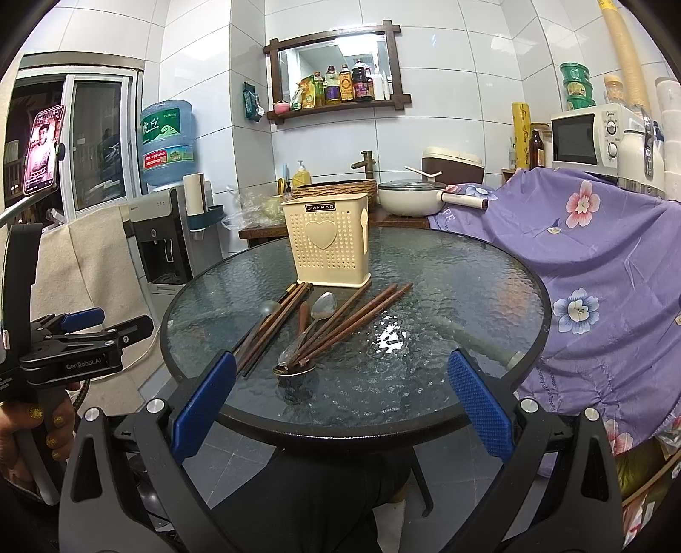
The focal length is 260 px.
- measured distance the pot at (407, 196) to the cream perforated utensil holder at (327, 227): 23.3 in
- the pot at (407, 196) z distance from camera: 35.9 in
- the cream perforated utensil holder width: 5.4 in
